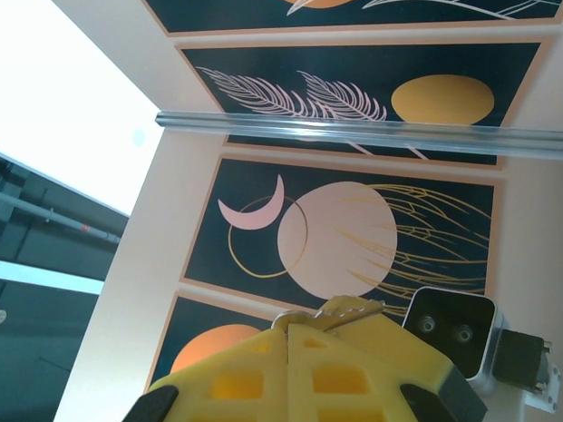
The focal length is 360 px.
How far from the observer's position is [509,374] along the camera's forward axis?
0.155 metres

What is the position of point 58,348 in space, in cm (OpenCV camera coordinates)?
(-161.7, 99.9, 255.7)

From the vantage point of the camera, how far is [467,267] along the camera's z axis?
2.159 feet

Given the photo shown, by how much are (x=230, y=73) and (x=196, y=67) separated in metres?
0.076

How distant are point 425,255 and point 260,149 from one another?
0.444 metres

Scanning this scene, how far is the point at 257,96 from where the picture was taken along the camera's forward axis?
795mm

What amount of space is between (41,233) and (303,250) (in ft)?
6.949

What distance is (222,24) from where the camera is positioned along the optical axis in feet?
2.034

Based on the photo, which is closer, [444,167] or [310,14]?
[310,14]

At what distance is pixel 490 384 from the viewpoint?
0.158 m

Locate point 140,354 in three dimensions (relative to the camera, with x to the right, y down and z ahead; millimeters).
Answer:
(-309, 315, 778)

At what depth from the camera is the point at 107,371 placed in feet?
2.578

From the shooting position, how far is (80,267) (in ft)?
8.134

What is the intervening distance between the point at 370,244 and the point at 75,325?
265.6cm

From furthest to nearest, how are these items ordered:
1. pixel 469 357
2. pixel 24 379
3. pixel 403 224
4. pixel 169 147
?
1. pixel 24 379
2. pixel 169 147
3. pixel 403 224
4. pixel 469 357

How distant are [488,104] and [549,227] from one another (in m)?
0.245

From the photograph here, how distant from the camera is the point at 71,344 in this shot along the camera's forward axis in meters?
2.628

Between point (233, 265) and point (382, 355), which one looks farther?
point (233, 265)

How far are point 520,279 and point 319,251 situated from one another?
36.4cm

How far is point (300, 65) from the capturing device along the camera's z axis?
67.0 centimetres

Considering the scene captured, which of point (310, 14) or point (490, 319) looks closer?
point (490, 319)

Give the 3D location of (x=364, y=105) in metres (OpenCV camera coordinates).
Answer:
(0.169, -0.215, 0.734)

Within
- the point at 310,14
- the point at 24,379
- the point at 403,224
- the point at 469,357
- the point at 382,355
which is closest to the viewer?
the point at 382,355
